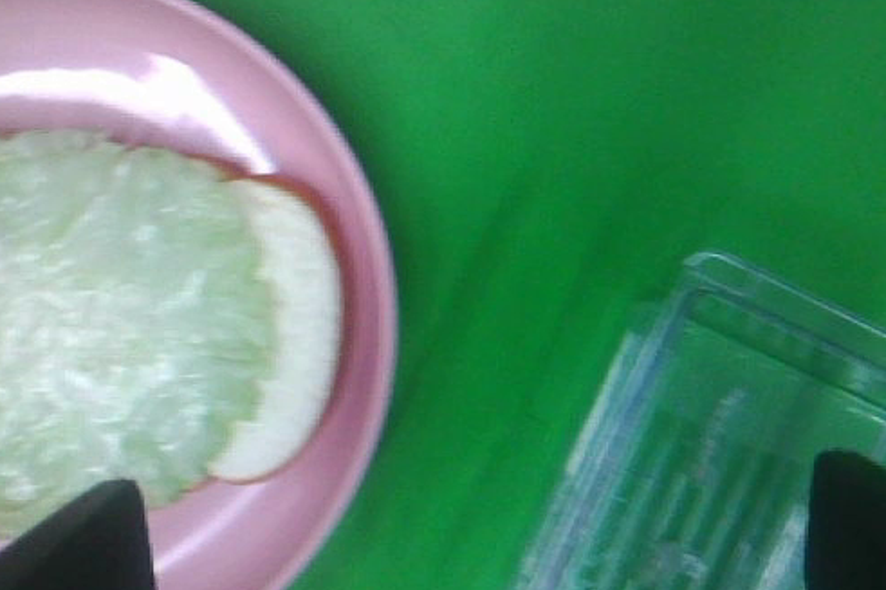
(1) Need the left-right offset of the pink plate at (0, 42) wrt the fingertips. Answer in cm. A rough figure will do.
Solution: 13 left
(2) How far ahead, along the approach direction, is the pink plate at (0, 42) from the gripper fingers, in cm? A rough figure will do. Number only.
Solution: 18
